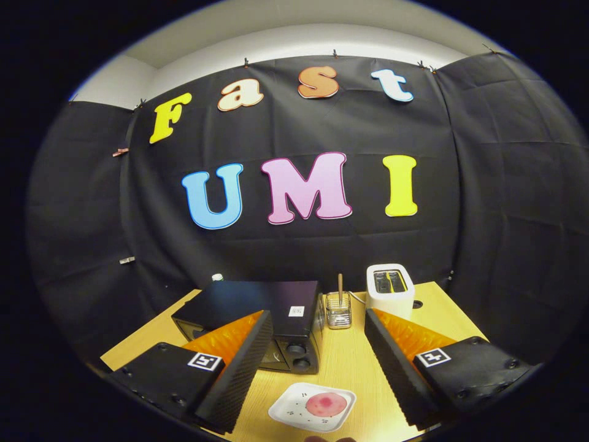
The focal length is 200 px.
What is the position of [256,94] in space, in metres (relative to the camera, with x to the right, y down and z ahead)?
(-0.210, -0.711, 0.793)

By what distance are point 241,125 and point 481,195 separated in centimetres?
118.9

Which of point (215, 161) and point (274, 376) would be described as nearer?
point (274, 376)

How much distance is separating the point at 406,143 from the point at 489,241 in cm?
66.7

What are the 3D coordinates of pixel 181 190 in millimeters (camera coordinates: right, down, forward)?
(-573, -179, 894)

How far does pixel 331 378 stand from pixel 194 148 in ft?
3.746

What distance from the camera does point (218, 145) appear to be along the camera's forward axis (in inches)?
33.36

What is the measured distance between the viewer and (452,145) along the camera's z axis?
0.714 meters

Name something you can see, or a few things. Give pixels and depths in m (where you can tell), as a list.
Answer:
- food (325, 404)
- white slot toaster (389, 288): 0.435 m
- small clear glass jar (338, 311)
- black toaster oven (265, 304): 0.403 m
- small white square plate (289, 413)
- wooden table (345, 363): 0.350 m

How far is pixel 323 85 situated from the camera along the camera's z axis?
0.755m

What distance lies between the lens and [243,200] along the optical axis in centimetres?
86.6

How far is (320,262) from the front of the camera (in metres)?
0.858

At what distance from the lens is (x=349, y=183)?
806 mm

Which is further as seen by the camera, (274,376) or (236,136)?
(236,136)

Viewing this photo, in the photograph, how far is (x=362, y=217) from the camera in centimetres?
81.6

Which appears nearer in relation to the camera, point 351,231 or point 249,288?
point 249,288

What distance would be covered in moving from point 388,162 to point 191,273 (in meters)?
1.140

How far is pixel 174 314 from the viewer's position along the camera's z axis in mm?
368
